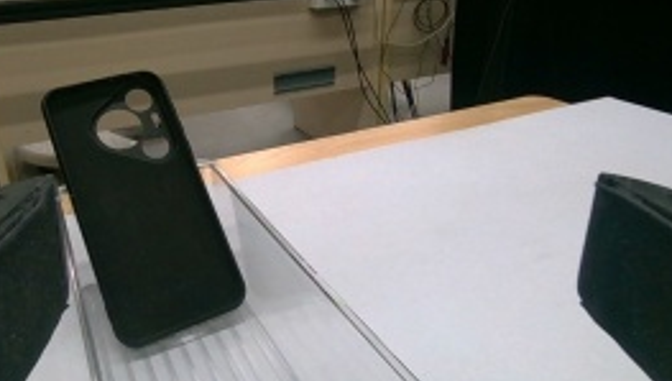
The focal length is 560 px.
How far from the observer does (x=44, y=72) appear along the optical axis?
1.274m

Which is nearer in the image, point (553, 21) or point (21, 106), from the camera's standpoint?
point (21, 106)

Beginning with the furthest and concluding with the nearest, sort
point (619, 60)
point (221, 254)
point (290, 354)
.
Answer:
point (619, 60)
point (221, 254)
point (290, 354)

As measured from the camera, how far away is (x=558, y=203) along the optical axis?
0.474 m

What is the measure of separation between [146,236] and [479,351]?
0.196m

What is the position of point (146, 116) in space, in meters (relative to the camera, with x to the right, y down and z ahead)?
(-0.123, -0.048, 0.346)

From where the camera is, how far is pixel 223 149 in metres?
2.088

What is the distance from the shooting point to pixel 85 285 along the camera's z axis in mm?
348

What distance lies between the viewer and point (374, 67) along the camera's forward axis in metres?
1.759

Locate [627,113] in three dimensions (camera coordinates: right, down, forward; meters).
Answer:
(0.323, -0.087, 0.665)

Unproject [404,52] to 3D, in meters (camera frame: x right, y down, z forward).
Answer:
(0.212, -0.441, 1.789)

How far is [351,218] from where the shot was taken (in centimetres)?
44.0

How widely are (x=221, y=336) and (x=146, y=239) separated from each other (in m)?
0.070

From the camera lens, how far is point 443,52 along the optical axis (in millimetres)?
1860

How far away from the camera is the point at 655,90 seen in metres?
1.381

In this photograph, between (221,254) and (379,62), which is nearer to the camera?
(221,254)

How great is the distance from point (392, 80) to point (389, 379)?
1671mm

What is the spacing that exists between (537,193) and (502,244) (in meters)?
0.095

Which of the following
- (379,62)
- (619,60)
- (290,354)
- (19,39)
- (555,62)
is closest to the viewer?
(290,354)

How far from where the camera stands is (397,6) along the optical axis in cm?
170.1

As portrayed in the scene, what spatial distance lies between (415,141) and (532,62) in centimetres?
113.0

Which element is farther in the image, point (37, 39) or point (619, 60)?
point (619, 60)

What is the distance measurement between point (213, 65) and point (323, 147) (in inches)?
38.65
